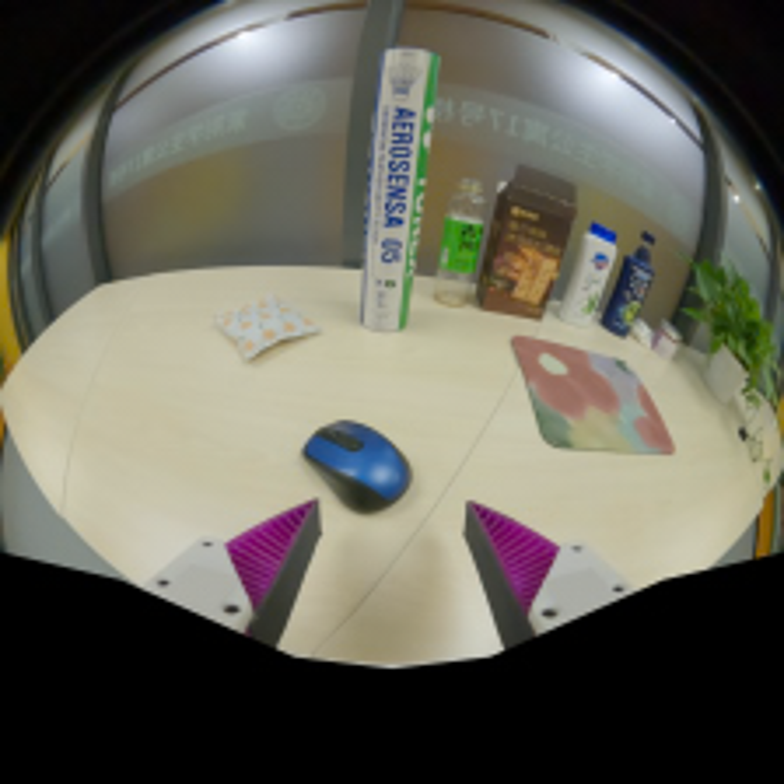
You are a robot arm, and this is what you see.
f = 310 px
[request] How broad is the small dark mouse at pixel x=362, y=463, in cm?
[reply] Side to side, the width of the small dark mouse at pixel x=362, y=463 is about 5.6 cm.
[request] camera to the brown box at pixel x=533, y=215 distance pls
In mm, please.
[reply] From where the picture was taken, the brown box at pixel x=533, y=215 is about 362 mm away.
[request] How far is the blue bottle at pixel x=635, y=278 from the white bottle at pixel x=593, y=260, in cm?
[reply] Between the blue bottle at pixel x=635, y=278 and the white bottle at pixel x=593, y=260, the distance is 12.2 cm.
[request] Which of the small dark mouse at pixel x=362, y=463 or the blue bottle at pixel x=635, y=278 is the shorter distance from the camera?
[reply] The small dark mouse at pixel x=362, y=463 and the blue bottle at pixel x=635, y=278 differ in depth, and the closer of them is the small dark mouse.
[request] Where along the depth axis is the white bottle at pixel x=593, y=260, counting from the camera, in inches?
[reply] The white bottle at pixel x=593, y=260 sits 16.0 in from the camera.
